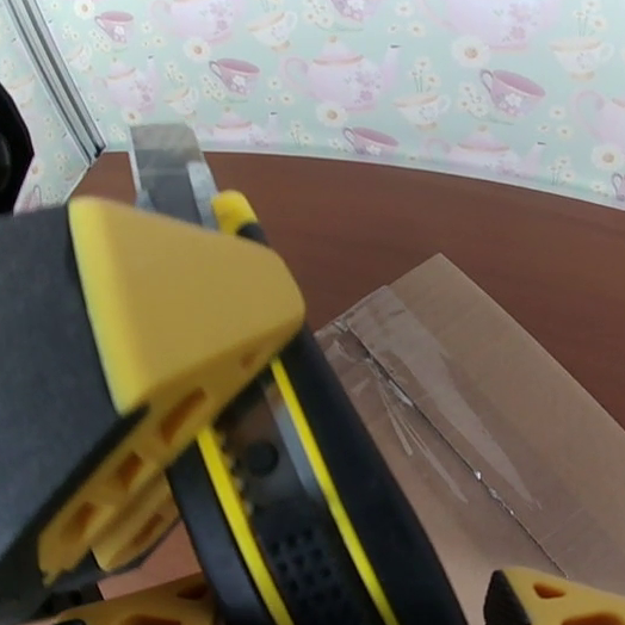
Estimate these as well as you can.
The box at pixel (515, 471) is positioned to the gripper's right.
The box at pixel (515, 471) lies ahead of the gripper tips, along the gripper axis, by 9.6 cm.
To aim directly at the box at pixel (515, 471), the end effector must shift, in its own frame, down.
